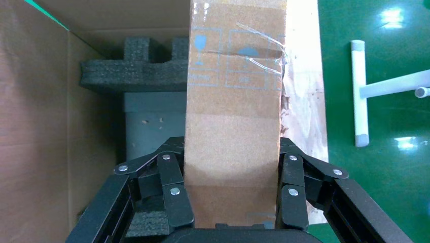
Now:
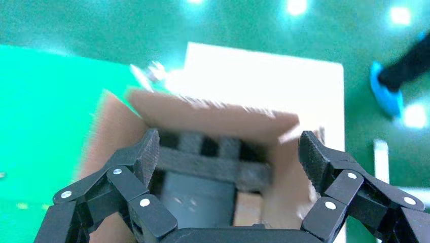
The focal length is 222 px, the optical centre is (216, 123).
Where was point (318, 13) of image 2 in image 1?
out of view
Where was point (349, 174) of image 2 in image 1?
on the gripper
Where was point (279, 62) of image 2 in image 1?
out of view
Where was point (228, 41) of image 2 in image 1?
out of view
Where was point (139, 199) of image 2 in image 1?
on the gripper
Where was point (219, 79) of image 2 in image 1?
out of view
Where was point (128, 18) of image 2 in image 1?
out of view
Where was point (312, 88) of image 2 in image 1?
out of view
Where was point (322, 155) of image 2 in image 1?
on the gripper
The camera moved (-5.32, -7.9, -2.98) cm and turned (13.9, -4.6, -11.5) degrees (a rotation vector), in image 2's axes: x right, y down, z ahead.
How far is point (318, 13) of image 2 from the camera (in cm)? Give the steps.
Same point in image 1: out of view, so can't triangulate
Depth ≈ 56.2 cm
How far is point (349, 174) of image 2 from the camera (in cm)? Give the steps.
Same point in image 1: it moves with the camera, so can't triangulate
Depth ≈ 10.0 cm
